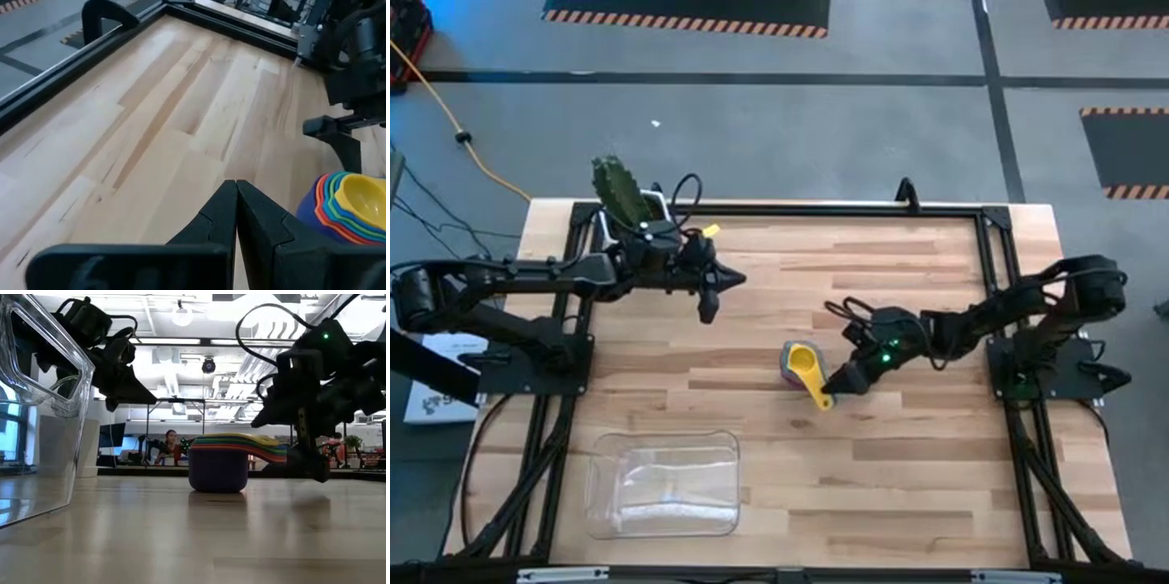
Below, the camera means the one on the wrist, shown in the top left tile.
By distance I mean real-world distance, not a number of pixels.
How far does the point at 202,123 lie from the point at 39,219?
0.22m

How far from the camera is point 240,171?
1.039ft

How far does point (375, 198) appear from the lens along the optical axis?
233mm

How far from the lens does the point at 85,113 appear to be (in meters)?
0.34

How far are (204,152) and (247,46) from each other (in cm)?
33.9

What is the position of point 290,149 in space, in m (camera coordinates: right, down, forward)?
(0.139, 0.007, 0.359)

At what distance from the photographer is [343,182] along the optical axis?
0.23 meters

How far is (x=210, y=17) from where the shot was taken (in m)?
0.59

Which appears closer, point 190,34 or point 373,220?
point 373,220

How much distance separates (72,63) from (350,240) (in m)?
0.40

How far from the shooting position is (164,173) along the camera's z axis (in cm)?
29.5

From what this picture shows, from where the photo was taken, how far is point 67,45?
1.97 metres

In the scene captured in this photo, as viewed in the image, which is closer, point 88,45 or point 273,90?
point 88,45

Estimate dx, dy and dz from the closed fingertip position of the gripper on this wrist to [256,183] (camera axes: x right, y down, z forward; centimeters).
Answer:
(5.7, 2.6, 20.0)

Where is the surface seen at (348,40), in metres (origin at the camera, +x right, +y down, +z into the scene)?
(0.177, -0.119, 0.282)

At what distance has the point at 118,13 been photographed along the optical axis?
0.46 m

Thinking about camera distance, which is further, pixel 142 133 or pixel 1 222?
pixel 142 133

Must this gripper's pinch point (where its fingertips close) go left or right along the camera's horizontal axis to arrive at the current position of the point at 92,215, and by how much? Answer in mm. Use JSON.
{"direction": "left", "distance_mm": 112}

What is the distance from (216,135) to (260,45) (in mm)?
317

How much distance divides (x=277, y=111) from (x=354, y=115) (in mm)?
132

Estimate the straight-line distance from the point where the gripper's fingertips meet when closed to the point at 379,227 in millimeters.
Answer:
178

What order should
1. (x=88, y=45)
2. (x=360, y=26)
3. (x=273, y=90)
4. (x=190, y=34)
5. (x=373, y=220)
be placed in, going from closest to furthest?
(x=373, y=220) → (x=360, y=26) → (x=88, y=45) → (x=273, y=90) → (x=190, y=34)

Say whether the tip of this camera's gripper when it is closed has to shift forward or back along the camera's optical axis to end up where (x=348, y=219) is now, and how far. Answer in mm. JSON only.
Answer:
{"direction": "forward", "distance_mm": 101}

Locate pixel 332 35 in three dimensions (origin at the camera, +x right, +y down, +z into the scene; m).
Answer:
(0.285, -0.223, 0.508)

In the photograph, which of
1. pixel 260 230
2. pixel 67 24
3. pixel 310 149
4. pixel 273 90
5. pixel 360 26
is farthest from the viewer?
pixel 67 24

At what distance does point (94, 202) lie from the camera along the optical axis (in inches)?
10.14

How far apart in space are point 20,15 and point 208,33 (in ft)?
7.25
